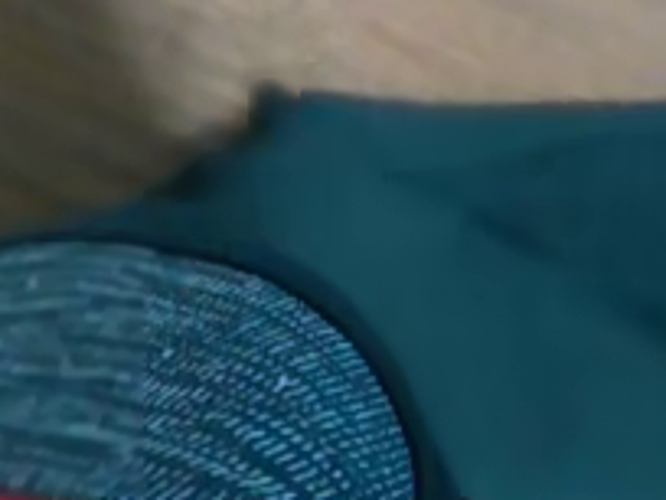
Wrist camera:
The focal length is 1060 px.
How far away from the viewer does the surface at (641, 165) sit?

43.5 centimeters

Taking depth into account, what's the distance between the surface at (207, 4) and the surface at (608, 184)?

17.6 centimeters

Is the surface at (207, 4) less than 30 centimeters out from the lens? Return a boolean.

False

